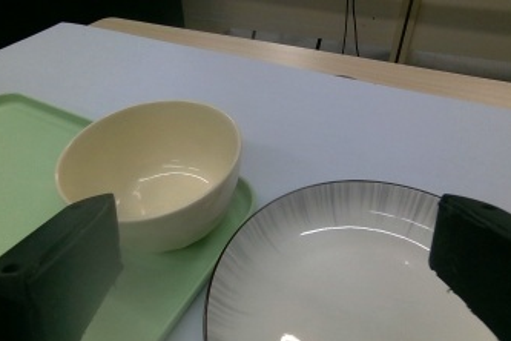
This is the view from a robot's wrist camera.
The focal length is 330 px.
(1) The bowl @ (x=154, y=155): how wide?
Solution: 11.2 centimeters.
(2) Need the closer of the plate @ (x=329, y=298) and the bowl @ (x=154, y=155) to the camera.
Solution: The plate.
